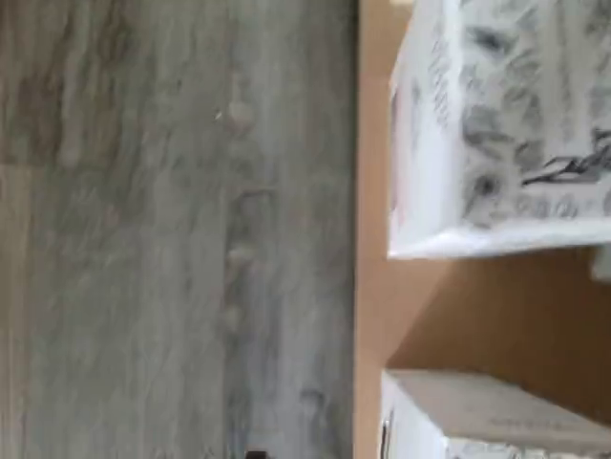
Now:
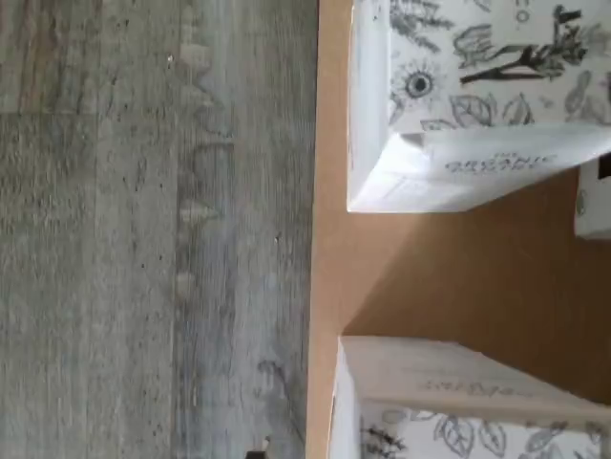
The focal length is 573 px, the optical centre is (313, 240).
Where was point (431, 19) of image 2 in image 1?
[497, 135]
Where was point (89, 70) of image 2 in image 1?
[145, 127]
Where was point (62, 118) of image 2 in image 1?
[121, 170]
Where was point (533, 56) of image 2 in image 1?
[577, 166]
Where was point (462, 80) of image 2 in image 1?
[522, 183]
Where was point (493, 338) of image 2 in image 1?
[519, 369]
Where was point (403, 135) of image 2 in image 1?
[474, 224]
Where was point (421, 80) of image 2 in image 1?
[489, 182]
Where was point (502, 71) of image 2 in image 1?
[554, 176]
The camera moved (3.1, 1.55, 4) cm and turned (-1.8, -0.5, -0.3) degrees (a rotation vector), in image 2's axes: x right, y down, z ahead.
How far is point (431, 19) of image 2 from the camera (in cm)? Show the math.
Match in image 1: (497, 135)
Lens distortion: small
Without the rotation = (497, 135) rotated by (1.8, 0.5, 0.3) degrees = (504, 117)
Shift in y = 117 − 19 = 98 px
Pixels from centre = 117 − 240 = -123 px
Depth = (focal length × move down − pixels from centre × move ahead) ÷ shift = (573 × 1.55 − (-123) × 4) ÷ 98 = (888.15 − (-492)) ÷ 98 = 1380.15 ÷ 98 = 14.1 cm
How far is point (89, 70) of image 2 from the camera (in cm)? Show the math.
Match in image 1: (145, 127)
Lens distortion: small
Without the rotation = (145, 127) rotated by (1.8, 0.5, 0.3) degrees = (150, 108)
Shift in x = 150 − 89 = 61 px
Pixels from centre = 150 − 313 = -163 px
Depth = (focal length × move right − pixels from centre × move ahead) ÷ shift = (573 × 3.1 − (-163) × 4) ÷ 61 = (1776.3 − (-652)) ÷ 61 = 2428.3 ÷ 61 = 39.8 cm
